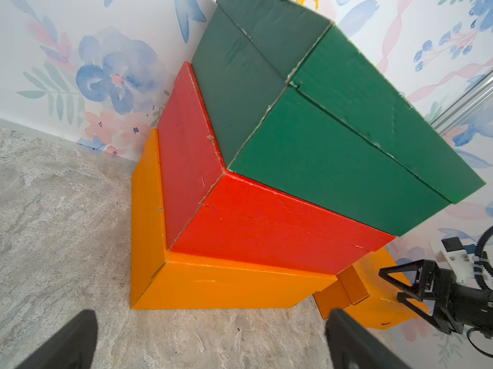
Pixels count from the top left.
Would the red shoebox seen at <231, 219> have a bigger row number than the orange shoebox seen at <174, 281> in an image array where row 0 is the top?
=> no
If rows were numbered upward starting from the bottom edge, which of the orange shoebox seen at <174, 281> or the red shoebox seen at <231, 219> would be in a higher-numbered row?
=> the red shoebox
